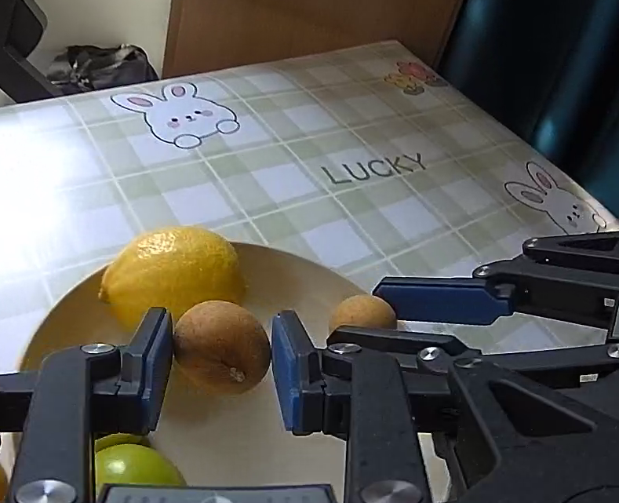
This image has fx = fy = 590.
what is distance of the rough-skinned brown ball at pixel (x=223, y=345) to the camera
The rough-skinned brown ball at pixel (x=223, y=345) sits about 144 mm away.

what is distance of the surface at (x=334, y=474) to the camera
The surface at (x=334, y=474) sits about 250 mm away.

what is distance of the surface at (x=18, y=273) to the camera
The surface at (x=18, y=273) sits about 280 mm away.

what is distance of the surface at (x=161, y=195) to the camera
The surface at (x=161, y=195) sits about 349 mm away.

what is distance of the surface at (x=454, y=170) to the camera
The surface at (x=454, y=170) sits about 446 mm away.

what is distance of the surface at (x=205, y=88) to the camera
The surface at (x=205, y=88) sits about 449 mm away.

